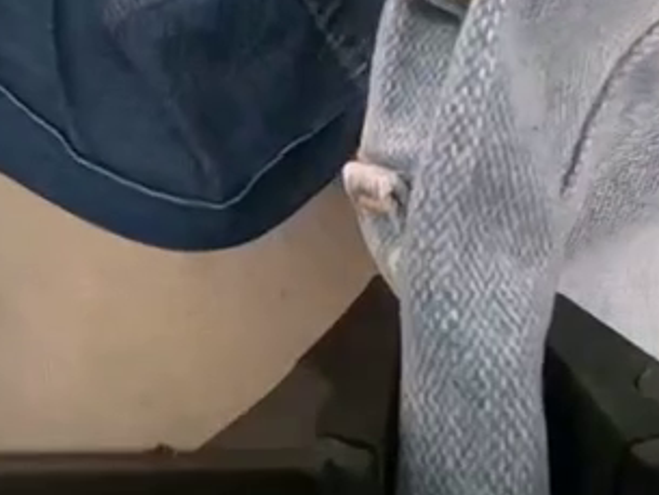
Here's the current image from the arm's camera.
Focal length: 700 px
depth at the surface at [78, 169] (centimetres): 39.6
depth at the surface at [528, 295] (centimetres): 8.1
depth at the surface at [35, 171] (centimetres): 41.4
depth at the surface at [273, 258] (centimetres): 121.8
